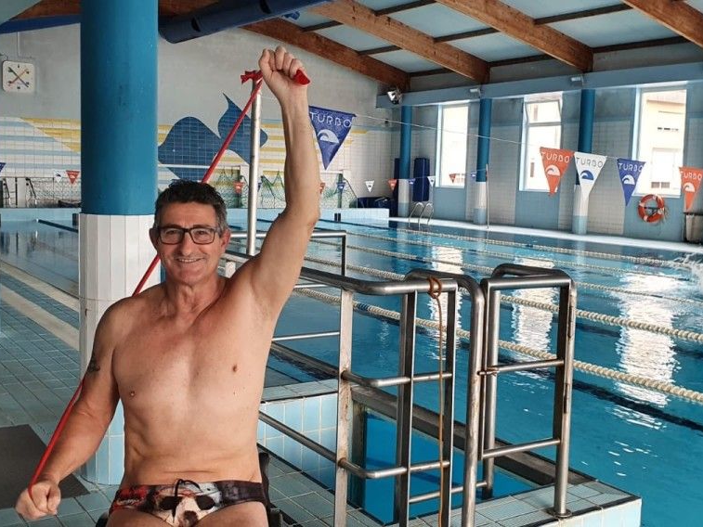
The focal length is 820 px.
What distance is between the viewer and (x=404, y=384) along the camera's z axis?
2754 mm

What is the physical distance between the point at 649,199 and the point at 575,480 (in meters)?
17.1

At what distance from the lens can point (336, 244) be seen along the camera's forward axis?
1672cm

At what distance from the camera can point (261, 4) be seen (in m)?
13.4

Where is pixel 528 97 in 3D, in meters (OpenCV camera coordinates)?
(4.94, -4.62, 22.60)

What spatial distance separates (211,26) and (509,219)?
1029 centimetres

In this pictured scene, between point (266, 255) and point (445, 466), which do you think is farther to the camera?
point (445, 466)

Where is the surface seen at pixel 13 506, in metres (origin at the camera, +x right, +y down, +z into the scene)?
(-1.41, 1.02, 3.46)

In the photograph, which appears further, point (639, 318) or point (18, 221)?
point (18, 221)

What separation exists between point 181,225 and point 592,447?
12.1 ft

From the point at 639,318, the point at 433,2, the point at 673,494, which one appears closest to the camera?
the point at 673,494

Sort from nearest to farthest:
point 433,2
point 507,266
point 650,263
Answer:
point 507,266
point 650,263
point 433,2

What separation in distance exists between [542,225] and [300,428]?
729 inches

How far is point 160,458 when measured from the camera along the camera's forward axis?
6.83 ft

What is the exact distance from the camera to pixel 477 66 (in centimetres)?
2263

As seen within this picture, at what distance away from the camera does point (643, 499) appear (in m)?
4.21

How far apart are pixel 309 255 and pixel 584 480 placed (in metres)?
10.2

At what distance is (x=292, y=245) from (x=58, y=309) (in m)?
6.70

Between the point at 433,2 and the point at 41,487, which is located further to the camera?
the point at 433,2

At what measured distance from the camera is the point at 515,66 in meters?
21.9

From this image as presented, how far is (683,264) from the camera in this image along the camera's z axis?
14.4 metres

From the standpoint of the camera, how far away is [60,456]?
6.88 feet

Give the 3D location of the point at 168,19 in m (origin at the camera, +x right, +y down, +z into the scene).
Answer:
(-4.50, -6.00, 20.23)
